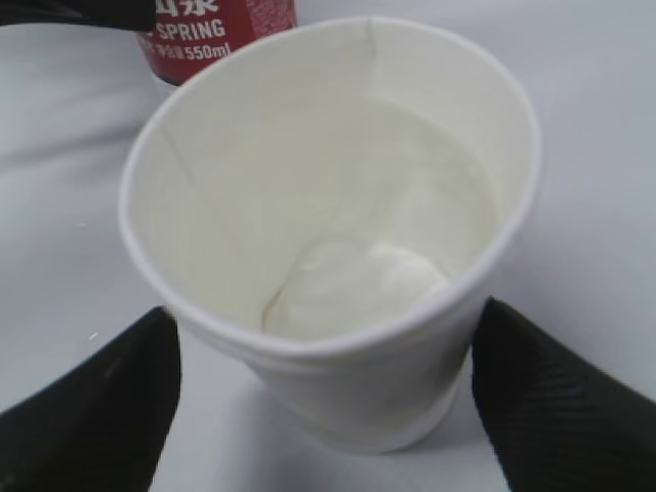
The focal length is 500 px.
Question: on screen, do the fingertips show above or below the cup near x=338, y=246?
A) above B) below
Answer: B

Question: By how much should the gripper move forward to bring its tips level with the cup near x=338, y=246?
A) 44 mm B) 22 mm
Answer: A

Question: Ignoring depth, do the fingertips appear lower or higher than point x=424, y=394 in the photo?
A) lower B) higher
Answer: B

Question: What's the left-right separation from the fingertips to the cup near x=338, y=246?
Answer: Right: 5 mm.

